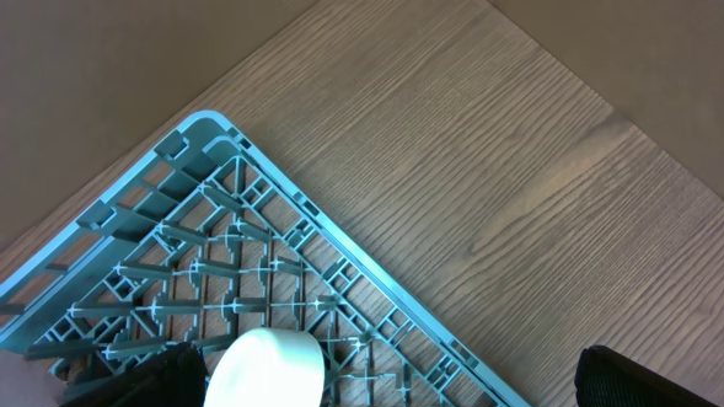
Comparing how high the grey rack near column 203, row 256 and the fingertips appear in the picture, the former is higher.
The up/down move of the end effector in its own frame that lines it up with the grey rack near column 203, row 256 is 15 cm down.
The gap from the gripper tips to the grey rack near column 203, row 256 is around 42 cm.
